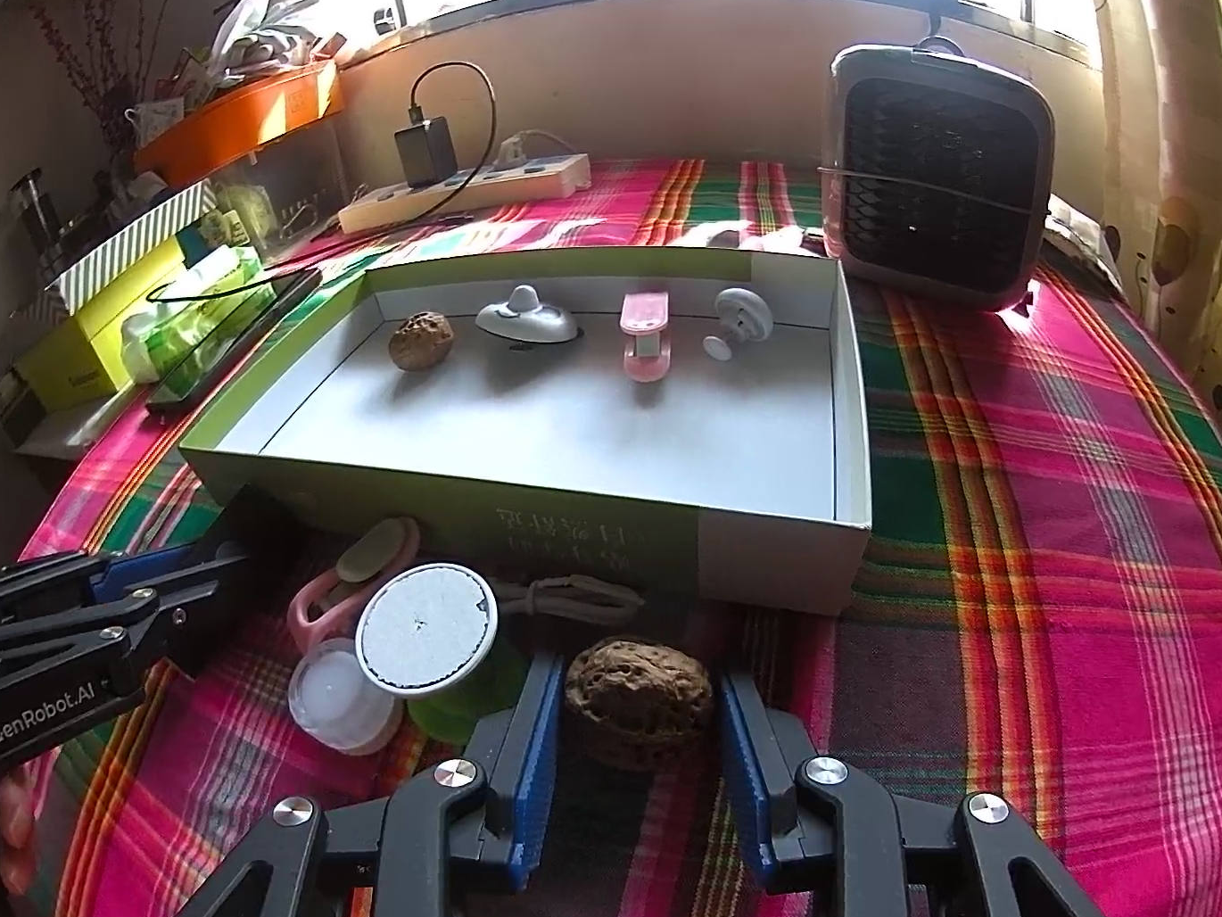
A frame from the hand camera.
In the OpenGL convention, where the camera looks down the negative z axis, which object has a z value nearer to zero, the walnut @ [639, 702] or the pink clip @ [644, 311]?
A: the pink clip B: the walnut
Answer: B
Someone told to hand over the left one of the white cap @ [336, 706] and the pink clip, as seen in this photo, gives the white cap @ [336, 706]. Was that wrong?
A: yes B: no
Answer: B
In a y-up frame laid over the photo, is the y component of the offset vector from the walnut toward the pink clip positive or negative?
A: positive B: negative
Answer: A
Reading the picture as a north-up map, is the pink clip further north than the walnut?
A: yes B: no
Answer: A
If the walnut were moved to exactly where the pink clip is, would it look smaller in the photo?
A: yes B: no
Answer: A
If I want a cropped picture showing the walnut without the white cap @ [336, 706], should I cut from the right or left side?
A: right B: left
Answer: B
